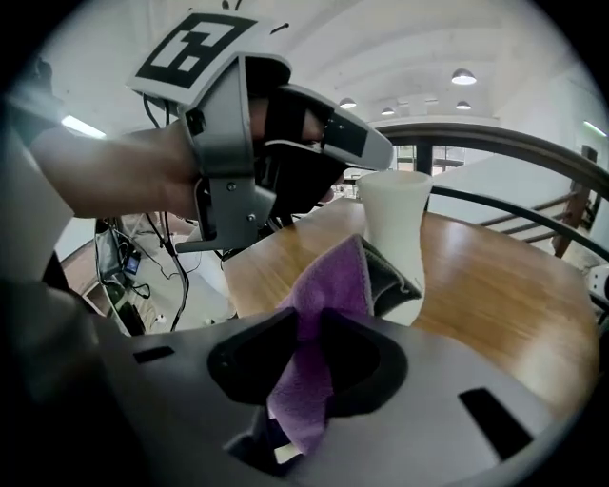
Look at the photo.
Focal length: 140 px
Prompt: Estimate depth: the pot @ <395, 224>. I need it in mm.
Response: 101

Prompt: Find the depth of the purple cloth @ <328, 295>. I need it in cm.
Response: 10

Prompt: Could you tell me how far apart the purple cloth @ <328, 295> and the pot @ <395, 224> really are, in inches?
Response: 3

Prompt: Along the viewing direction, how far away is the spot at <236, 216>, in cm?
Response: 9

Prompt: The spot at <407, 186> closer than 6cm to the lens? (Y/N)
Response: N.

